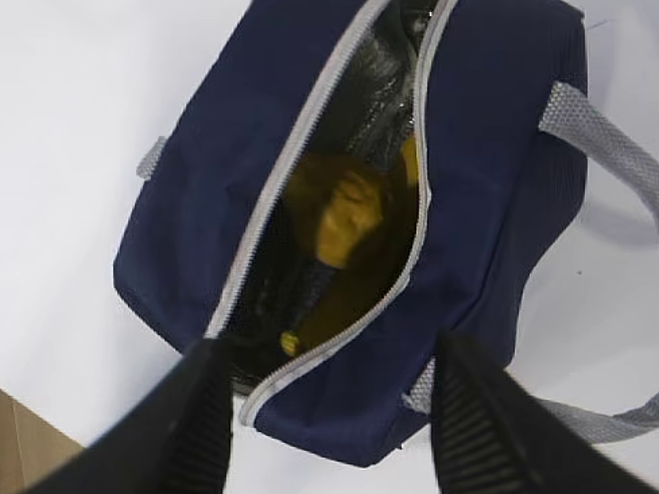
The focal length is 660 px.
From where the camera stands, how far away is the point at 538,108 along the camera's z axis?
0.770ft

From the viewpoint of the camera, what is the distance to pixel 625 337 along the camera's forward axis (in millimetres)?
408

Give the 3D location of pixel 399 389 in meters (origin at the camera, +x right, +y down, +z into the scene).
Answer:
(0.025, 0.051, 0.235)

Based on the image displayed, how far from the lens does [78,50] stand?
60.0 cm

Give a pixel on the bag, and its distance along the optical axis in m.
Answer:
[495,146], 0.239 m

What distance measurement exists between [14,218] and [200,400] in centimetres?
55.1

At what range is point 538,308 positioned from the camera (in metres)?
0.428

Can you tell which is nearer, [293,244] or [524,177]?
[524,177]

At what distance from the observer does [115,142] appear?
0.564 meters

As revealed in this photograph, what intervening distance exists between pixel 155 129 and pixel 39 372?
0.715ft

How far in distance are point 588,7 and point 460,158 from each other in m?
0.283

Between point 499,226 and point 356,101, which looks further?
point 356,101

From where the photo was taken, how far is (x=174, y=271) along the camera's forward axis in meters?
0.273

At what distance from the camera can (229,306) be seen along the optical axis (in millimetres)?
270

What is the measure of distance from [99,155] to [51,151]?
0.164 feet

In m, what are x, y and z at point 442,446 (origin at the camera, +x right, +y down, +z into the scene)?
(0.019, 0.034, 0.112)

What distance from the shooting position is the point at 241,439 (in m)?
0.472

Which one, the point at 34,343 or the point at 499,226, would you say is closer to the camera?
the point at 499,226
